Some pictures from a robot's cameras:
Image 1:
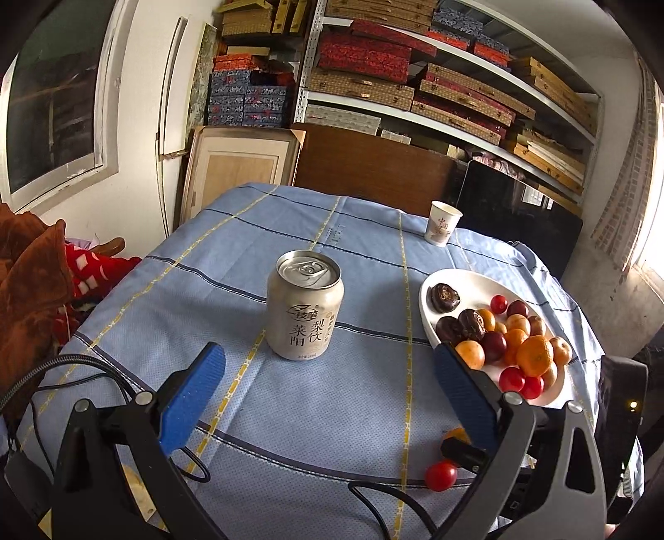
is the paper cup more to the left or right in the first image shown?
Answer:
right
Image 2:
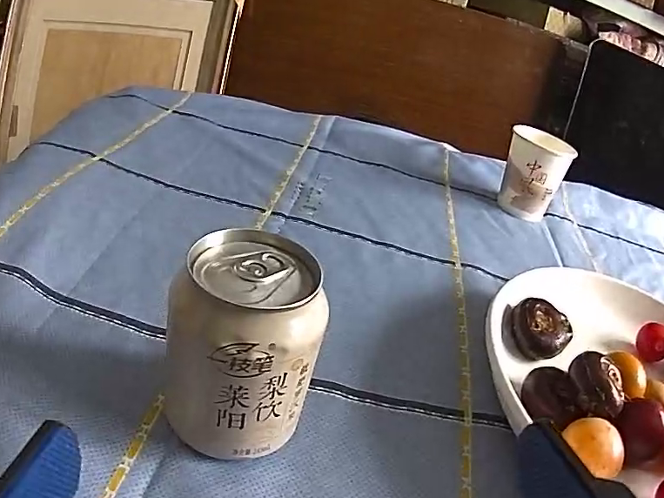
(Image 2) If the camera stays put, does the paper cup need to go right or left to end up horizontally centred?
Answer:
left
